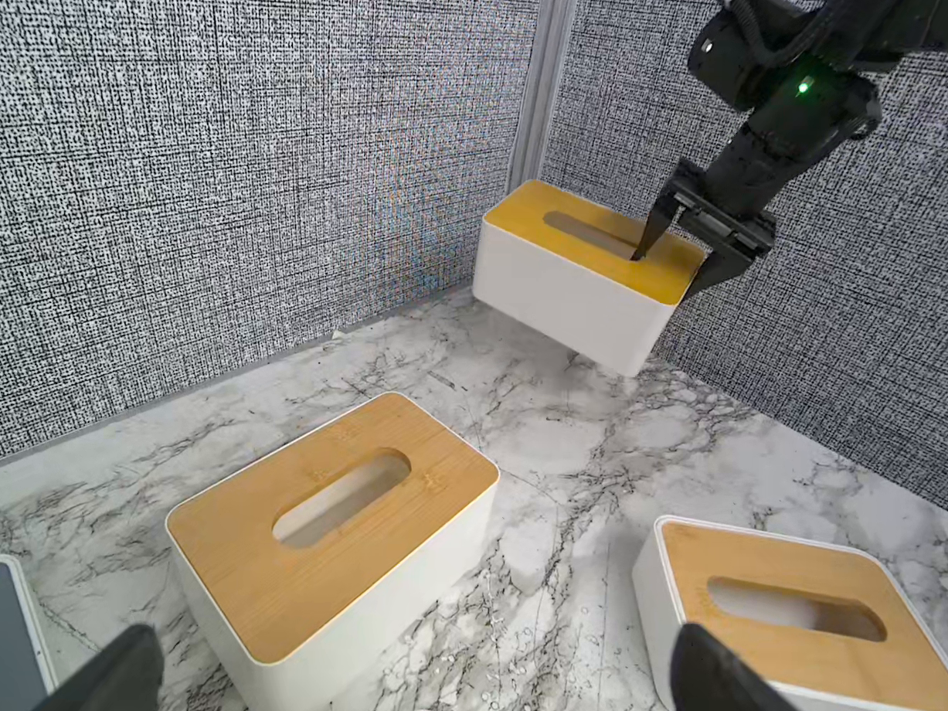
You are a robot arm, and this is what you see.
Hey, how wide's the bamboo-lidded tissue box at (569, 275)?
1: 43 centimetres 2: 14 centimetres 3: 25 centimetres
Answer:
2: 14 centimetres
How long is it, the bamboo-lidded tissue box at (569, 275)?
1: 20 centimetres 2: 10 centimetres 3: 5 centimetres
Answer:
1: 20 centimetres
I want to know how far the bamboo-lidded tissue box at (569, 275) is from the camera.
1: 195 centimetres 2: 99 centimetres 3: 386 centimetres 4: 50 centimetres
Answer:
4: 50 centimetres
